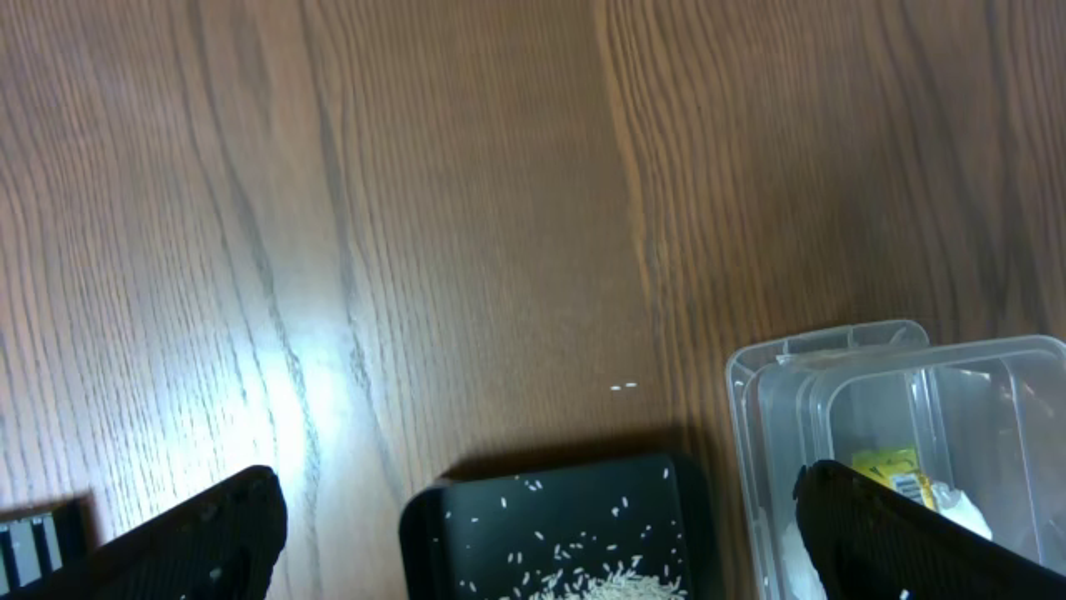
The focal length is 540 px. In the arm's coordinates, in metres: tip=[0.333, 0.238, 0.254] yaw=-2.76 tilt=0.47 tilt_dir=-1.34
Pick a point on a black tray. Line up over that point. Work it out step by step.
Black tray: pixel (563, 500)
Spot straight below the gripper: (505, 356)
Error right in the image ~ 0.040 m
Error up in the image ~ -0.096 m
Image right, in the arm's axes = (cos(yaw), sin(yaw)) = (cos(-2.76), sin(-2.76)) = (-0.928, -0.372)
Image up, in the arm's axes = (-sin(yaw), cos(yaw)) = (0.372, -0.928)
Move = error right * image right + error up * image up = 0.040 * (-0.928, -0.372) + (-0.096) * (0.372, -0.928) = (-0.073, 0.074) m
Target = tip + move = (0.333, 0.238) + (-0.073, 0.074) = (0.260, 0.312) m
Length of the move = sqrt((-0.073)**2 + 0.074**2) = 0.104 m
Lined up already (within 0.02 m)? 0.104 >= 0.02, so no
